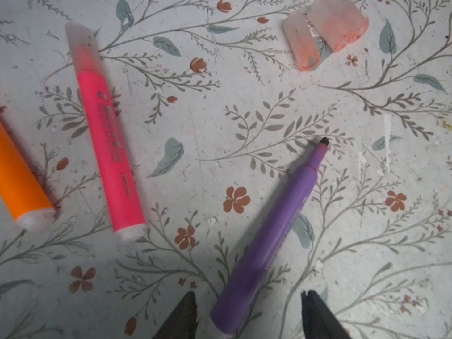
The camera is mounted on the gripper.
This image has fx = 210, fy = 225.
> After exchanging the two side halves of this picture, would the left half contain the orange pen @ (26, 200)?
no
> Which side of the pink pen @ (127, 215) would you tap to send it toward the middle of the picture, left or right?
left
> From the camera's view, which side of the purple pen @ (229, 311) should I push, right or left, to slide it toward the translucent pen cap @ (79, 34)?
right
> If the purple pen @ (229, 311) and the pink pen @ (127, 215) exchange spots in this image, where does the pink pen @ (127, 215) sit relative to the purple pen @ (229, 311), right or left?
right
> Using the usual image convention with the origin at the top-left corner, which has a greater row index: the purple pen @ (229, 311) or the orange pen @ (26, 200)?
the purple pen
